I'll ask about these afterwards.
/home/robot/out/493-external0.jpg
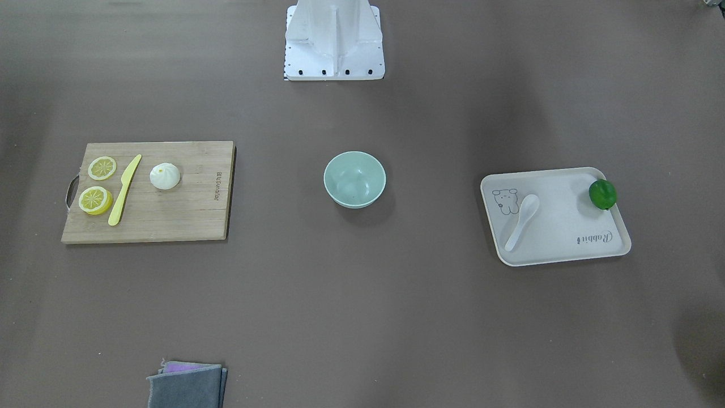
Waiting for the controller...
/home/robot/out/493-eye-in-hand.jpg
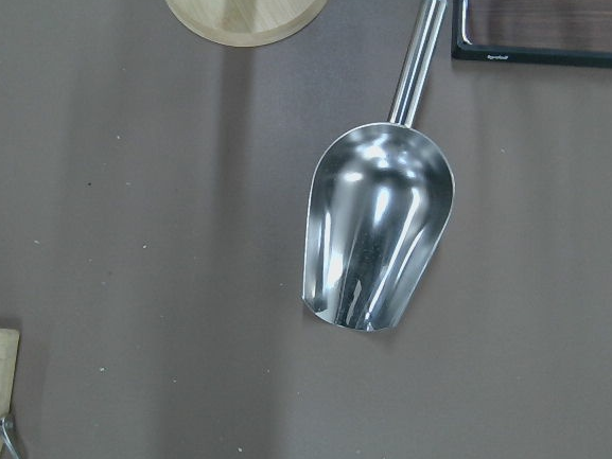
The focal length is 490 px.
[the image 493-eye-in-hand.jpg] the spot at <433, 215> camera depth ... 34 cm
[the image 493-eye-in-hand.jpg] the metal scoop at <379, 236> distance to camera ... 35 cm
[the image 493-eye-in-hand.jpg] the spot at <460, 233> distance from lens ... 38 cm
